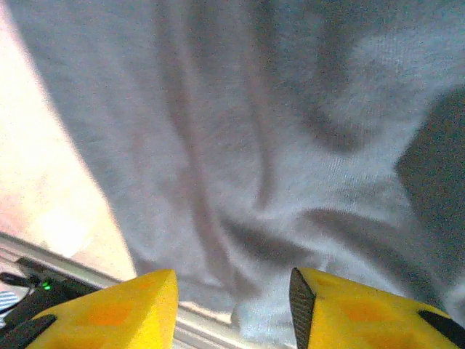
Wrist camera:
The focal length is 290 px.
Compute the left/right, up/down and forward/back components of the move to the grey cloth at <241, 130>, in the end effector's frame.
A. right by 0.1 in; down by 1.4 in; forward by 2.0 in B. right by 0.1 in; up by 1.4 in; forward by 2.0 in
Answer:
B
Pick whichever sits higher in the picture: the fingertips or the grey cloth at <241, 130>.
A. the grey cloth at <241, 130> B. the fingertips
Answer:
A
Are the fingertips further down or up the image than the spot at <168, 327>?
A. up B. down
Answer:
A
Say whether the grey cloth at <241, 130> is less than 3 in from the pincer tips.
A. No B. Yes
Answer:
B
